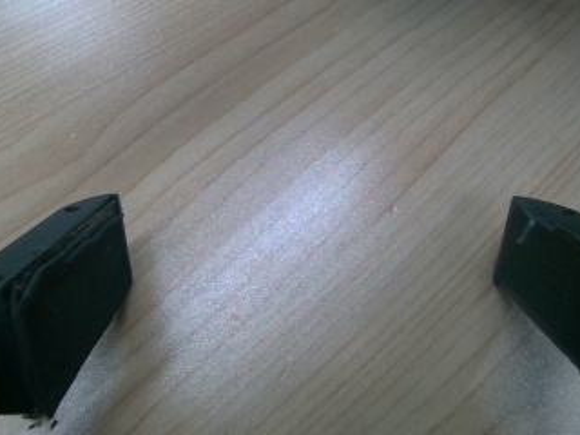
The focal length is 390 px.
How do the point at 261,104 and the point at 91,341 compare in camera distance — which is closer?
the point at 91,341

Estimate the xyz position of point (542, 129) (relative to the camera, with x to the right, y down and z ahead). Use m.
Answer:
(0.077, -0.027, 0.119)

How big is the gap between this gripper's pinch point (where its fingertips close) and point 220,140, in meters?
0.04

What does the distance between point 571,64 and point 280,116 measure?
0.10m

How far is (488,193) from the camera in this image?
11.0cm

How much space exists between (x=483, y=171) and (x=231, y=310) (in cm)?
8.0

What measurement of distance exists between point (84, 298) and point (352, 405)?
0.200ft

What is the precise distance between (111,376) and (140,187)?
4.8cm

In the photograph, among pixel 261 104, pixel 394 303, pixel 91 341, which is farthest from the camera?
pixel 261 104

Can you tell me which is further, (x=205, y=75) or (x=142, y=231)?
(x=205, y=75)

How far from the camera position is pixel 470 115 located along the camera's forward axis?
0.12 m

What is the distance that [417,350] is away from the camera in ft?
0.31

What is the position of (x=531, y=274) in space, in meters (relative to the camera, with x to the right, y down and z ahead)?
(0.049, 0.011, 0.079)

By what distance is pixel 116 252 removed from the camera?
0.08 meters

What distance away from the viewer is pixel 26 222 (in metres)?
0.10

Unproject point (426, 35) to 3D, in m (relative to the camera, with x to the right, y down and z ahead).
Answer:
(0.047, -0.062, 0.133)

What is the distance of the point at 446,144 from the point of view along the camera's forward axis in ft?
0.38

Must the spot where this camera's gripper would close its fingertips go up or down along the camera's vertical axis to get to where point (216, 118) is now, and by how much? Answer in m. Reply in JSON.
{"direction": "up", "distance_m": 0.032}

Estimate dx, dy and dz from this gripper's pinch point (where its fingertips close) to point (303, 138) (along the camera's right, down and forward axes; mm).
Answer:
(-5, -25, 4)

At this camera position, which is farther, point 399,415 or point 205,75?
point 205,75

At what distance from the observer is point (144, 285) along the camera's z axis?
98mm

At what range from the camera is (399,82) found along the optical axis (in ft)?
0.41

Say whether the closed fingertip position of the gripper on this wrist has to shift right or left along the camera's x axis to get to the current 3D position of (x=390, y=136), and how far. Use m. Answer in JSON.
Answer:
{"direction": "right", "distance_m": 0.020}

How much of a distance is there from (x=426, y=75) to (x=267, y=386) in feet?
0.34

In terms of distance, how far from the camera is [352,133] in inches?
4.60

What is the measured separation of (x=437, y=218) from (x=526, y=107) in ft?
0.17

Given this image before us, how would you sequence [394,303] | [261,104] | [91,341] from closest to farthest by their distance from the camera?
[91,341] → [394,303] → [261,104]
